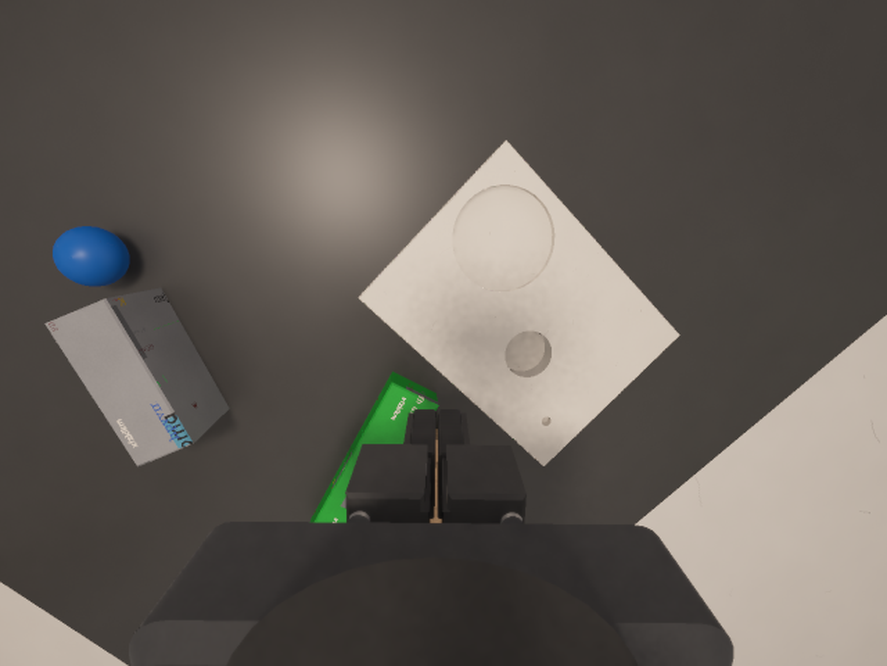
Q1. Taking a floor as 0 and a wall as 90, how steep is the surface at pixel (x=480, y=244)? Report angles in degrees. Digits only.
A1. 0

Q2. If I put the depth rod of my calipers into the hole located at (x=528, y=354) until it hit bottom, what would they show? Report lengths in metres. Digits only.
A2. 0.010

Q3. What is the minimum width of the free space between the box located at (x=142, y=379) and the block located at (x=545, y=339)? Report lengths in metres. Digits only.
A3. 0.084

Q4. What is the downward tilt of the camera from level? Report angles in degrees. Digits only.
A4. 77

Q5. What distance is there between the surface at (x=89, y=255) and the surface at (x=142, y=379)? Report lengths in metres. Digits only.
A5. 0.054

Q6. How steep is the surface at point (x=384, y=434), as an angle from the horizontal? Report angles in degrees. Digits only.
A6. 0

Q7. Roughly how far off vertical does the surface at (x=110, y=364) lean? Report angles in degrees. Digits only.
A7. 90

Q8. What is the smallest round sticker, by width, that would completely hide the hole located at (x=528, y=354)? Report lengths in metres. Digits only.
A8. 0.023

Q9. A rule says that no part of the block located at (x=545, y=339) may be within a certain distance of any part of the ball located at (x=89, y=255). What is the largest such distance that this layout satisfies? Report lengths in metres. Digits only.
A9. 0.100

